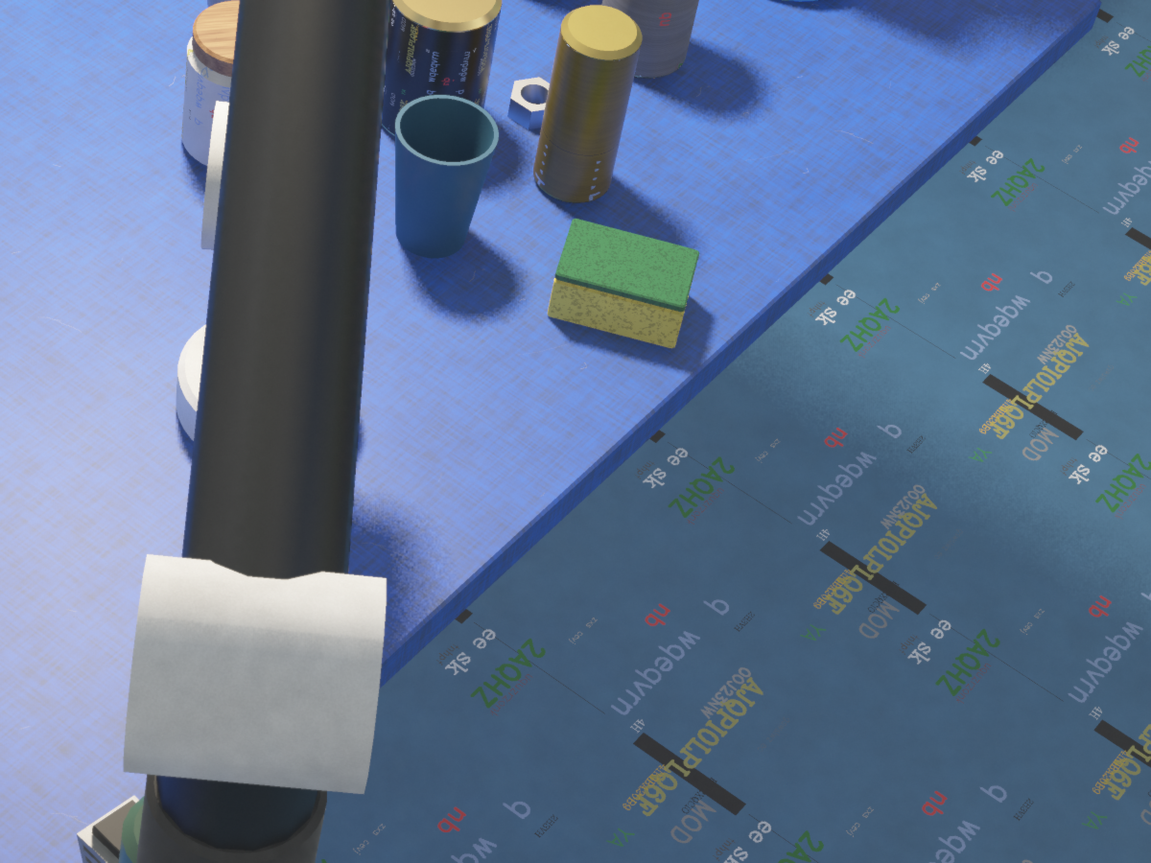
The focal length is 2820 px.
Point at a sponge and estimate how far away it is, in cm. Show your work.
Pixel: (622, 283)
Edge pixels: (557, 266), (687, 300)
Span in pixels = √((687 - 557)² + (300 - 266)²) = 134 px
Physical span ≈ 8.5 cm
Depth = focal length · physical span / span in pixels = 2820 · 8.5 / 134 = 178.9 cm
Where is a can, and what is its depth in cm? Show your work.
Pixel: (586, 103)
Edge pixels: (547, 96), (626, 111)
Span in pixels = √((626 - 547)² + (111 - 96)²) = 80 px
Physical span ≈ 5.3 cm
Depth = focal length · physical span / span in pixels = 2820 · 5.3 / 80 = 186.8 cm
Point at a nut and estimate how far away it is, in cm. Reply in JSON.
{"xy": [523, 102], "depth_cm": 192.9}
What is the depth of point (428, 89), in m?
1.86
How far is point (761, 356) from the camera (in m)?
3.10
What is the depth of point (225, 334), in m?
1.11
